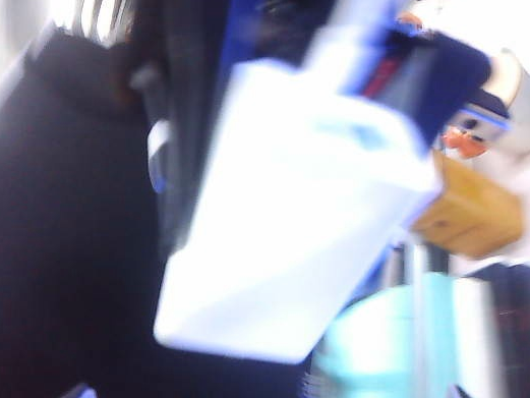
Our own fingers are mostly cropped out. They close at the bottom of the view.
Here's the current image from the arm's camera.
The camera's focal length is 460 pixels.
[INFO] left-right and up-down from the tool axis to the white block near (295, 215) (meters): 0.01 right, 0.03 up
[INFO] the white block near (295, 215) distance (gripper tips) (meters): 0.04
